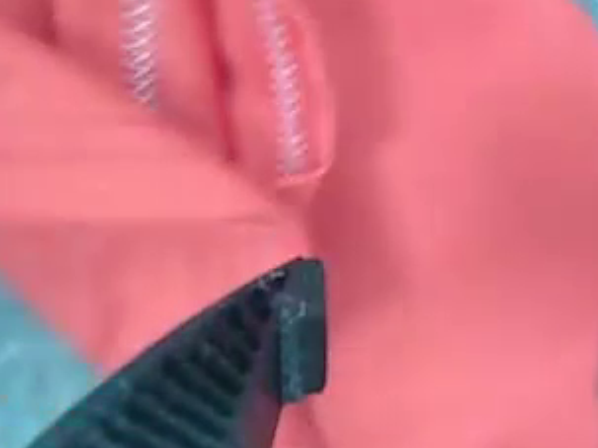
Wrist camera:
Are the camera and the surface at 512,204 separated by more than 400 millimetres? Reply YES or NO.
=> NO
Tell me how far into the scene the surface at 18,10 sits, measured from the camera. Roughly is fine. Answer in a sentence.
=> The camera is 174 millimetres from the surface at 18,10.
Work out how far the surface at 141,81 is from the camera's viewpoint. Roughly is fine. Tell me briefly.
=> Somewhere near 173 millimetres.
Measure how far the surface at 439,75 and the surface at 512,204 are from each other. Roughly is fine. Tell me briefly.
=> About 31 millimetres.
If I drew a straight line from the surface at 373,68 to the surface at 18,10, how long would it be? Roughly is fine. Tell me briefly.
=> Approximately 70 millimetres.
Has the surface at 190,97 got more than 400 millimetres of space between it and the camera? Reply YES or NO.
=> NO
